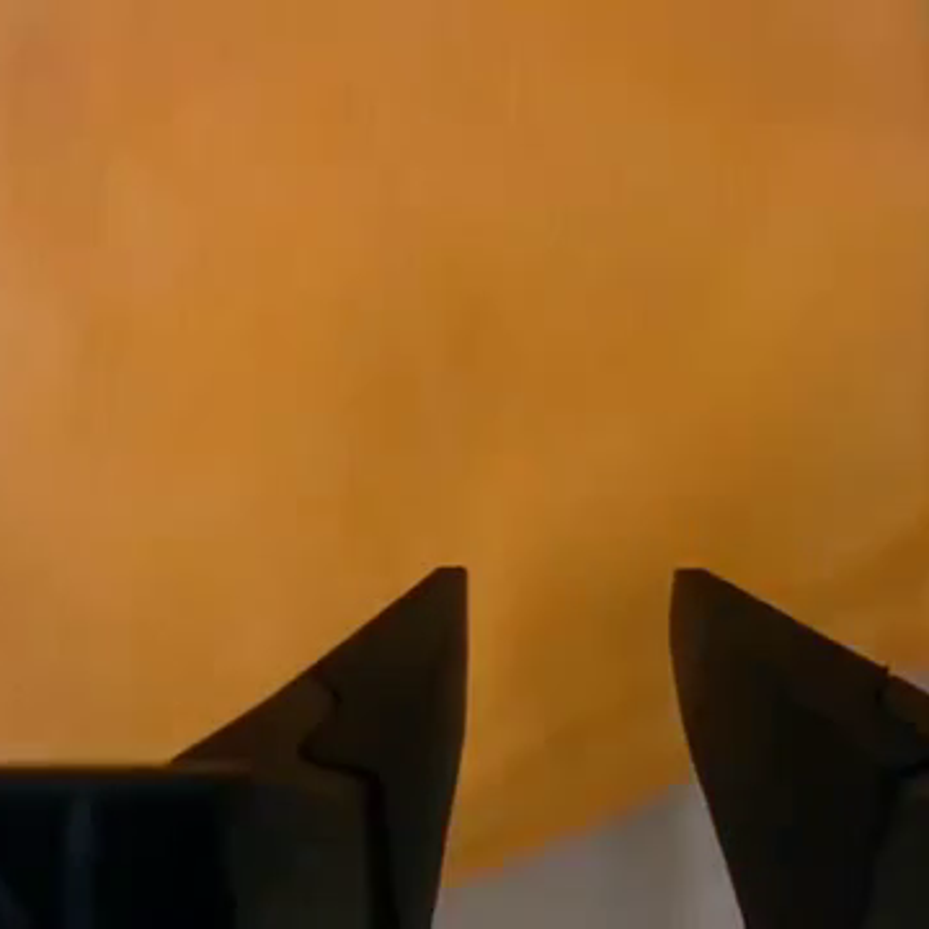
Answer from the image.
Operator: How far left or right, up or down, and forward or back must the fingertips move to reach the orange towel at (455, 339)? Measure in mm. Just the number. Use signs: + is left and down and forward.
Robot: (19, -30, 34)
